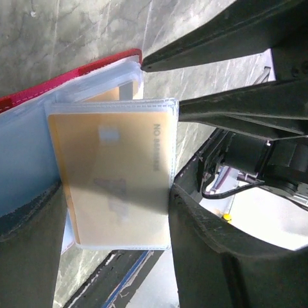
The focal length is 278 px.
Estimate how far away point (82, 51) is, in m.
0.144
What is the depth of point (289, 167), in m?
0.387
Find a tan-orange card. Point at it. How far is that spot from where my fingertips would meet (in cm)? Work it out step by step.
Where the fingertips would meet: at (119, 188), depth ≈ 14.9 cm
Tan-orange card: at (116, 174), depth ≈ 13.2 cm
Forward = object depth - fingertip depth = 13.2 - 14.9 = -1.7 cm
Right of the fingertips ≈ -0.1 cm
Down from the fingertips ≈ -0.9 cm
Distance = √(forward² + right² + down²) = √((-1.7)² + (-0.1)² + (-0.9)²) = 1.9 cm
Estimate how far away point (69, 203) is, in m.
0.144
